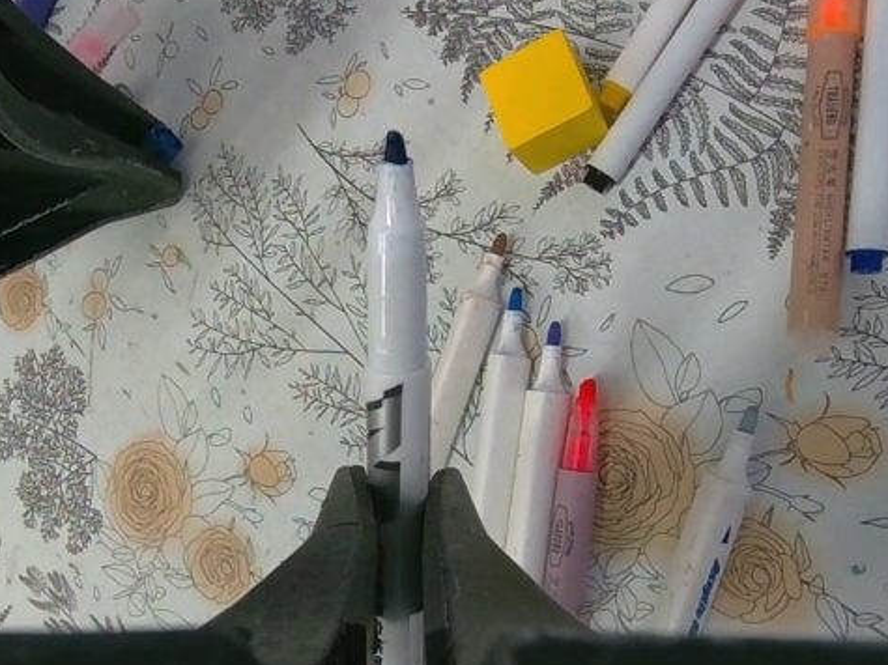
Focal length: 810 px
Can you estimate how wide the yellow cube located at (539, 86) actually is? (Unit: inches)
roughly 1.0 in
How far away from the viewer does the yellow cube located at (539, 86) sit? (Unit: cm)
roughly 21.7 cm
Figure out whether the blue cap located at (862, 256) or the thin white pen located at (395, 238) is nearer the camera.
the thin white pen
